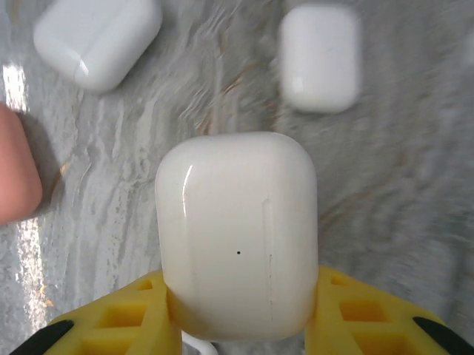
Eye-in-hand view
In reality, the charging case at 238,199 is 41 millimeters wide.
